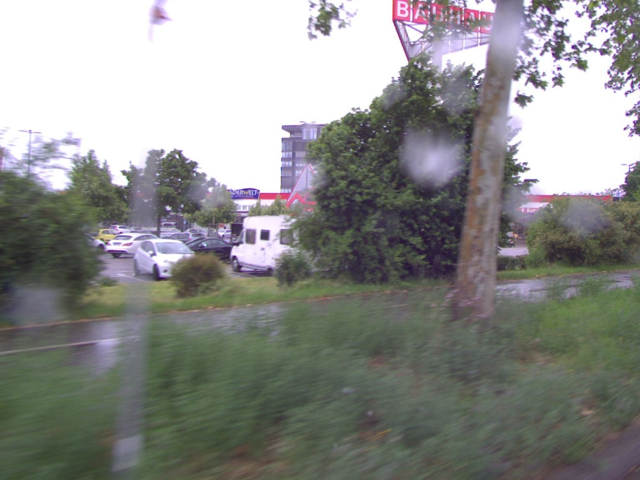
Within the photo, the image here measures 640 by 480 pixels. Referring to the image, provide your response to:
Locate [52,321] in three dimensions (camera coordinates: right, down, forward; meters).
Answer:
(-4.20, 1.24, 8.35)

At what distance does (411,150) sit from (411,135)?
404 mm

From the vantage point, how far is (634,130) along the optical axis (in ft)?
53.2

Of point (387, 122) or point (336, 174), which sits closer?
point (336, 174)

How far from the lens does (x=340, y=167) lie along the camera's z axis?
49.0 ft

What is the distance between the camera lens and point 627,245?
76.5 feet

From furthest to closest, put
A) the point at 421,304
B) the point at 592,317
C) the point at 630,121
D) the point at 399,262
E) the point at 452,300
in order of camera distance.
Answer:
the point at 630,121
the point at 399,262
the point at 592,317
the point at 421,304
the point at 452,300

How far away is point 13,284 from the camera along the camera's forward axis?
338 inches

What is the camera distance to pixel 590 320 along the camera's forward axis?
26.6ft

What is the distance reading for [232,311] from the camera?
9.42m

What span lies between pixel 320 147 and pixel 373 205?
4008mm

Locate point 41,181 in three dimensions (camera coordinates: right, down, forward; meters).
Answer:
(-4.75, -0.96, 9.04)

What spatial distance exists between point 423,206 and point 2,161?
1016 centimetres

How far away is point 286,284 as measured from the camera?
1291 cm

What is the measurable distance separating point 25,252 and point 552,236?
62.8 feet

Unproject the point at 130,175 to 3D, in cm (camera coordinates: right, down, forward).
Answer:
(-1195, -392, 3296)

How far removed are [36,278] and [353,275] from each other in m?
7.58

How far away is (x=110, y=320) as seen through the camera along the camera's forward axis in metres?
8.82

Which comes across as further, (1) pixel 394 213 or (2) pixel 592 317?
(1) pixel 394 213

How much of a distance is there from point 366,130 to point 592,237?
35.8 feet

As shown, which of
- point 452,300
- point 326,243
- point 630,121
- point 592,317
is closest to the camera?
point 452,300

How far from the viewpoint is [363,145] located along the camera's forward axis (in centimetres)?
1680

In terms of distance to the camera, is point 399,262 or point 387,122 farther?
point 387,122
